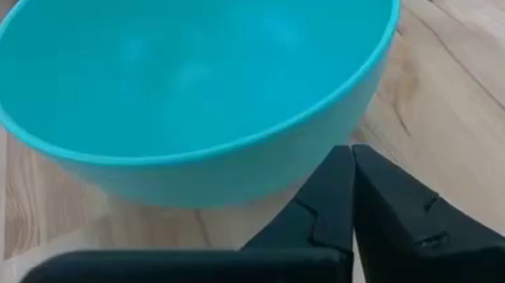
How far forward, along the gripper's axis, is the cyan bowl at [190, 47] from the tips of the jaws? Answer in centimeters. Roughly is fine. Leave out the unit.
12

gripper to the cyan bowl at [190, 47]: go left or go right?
left

